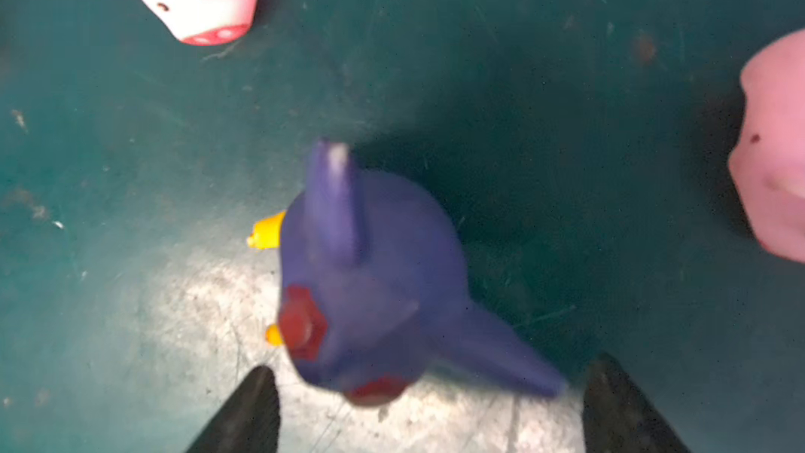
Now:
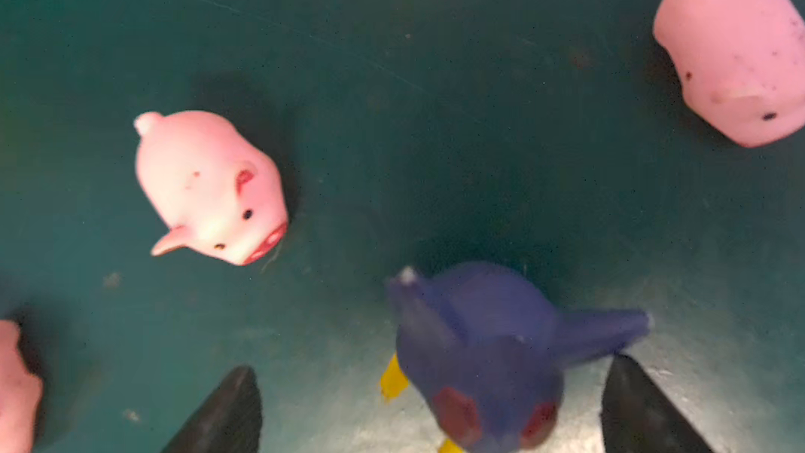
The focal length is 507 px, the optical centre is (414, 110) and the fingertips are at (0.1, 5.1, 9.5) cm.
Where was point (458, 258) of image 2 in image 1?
[402, 171]
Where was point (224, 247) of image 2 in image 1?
[168, 11]
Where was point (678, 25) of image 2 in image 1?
[781, 77]
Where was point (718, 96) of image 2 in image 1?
[775, 181]
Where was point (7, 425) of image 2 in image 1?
out of view
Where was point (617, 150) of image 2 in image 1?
[626, 166]
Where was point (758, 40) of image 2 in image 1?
out of view
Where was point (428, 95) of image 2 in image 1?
out of view
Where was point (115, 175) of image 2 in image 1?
out of view
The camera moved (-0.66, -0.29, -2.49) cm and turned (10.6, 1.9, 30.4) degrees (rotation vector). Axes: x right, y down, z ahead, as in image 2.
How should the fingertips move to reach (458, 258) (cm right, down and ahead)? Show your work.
Same point in image 1: (402, 171)
Lens distortion: small, but non-square pixels can throw off triangulation
Depth ≈ 15.2 cm
Right of the camera ≈ 1.3 cm
Down from the camera ≈ 4.2 cm
Offset = (right, down, depth) − fingertips = (1.3, 4.2, 15.2) − (0.1, 5.1, 9.5) = (1.2, -0.9, 5.7) cm
Would closing now pinch that exact spot? no
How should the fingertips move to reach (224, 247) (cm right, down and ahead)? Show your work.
Same point in image 1: (168, 11)
Lens distortion: small
Without the rotation = (168, 11) rotated by (-10.6, -1.9, -30.4) degrees = (154, 246)
Disparity in x = 154 − 224 = -70 px
Pixels from centre = 154 − 414 = -260 px
Depth = (focal length × move right − pixels from centre × move ahead) ÷ disparity = (507 × (-0.66) − (-260) × (-2.49)) ÷ (-70) = (-334.62 − 647.4) ÷ (-70) = -982.02 ÷ (-70) = 14.0 cm
Right of the camera ≈ -5.3 cm
Down from the camera ≈ 3.5 cm
Offset = (right, down, depth) − fingertips = (-5.3, 3.5, 14.0) − (0.1, 5.1, 9.5) = (-5.4, -1.6, 4.5) cm
Would closing now pinch that exact spot? no
